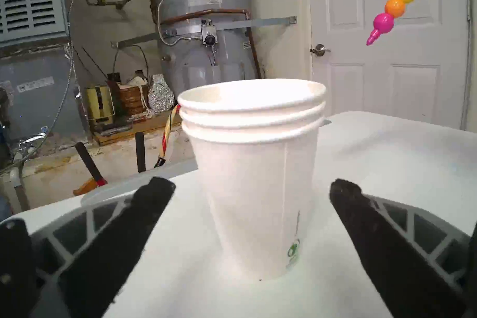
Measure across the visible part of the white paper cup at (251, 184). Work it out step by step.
Actual size ≈ 14.3 cm
Opposite edges: (251, 80), (251, 278)
Size in the image = 278 - 80 = 198 px
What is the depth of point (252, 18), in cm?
173.2
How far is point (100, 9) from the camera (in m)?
1.520
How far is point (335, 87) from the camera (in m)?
1.437
